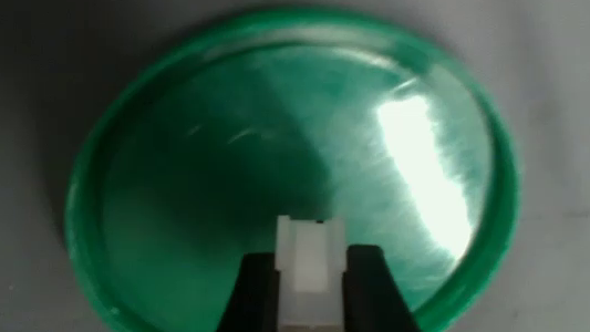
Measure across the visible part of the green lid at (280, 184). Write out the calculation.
Physical size ≈ 8.2 cm
Opposite edges: (65, 214), (513, 152)
Size in pixels = sqrt((513 - 65)^2 + (214 - 152)^2) = 452 px
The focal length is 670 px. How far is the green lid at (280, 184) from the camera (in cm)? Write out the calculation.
Distance = focal length * physical size / size in pixels = 670 * 8.2 / 452 = 12.2 cm
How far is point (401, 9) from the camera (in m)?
0.112
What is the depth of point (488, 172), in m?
0.127
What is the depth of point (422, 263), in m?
0.137
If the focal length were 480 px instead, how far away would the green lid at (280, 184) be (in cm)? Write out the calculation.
Distance = focal length * physical size / size in pixels = 480 * 8.2 / 452 = 8.7 cm
